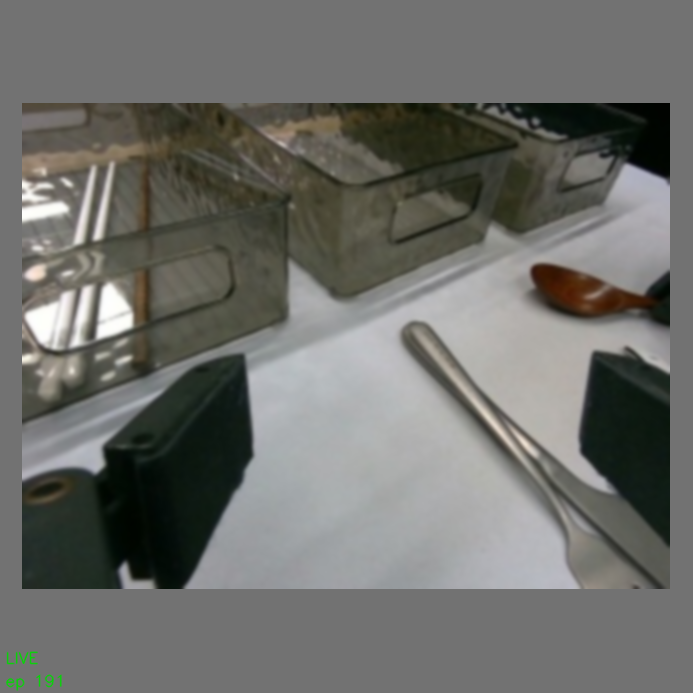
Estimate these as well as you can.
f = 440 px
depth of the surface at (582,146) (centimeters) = 32.3
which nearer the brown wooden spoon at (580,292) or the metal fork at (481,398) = metal fork
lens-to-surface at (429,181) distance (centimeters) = 25.9
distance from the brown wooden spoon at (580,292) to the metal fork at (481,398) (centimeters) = 12.3
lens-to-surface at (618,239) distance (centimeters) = 36.7
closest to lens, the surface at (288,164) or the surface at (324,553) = surface at (324,553)
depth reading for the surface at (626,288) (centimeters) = 31.4
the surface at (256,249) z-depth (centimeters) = 21.7
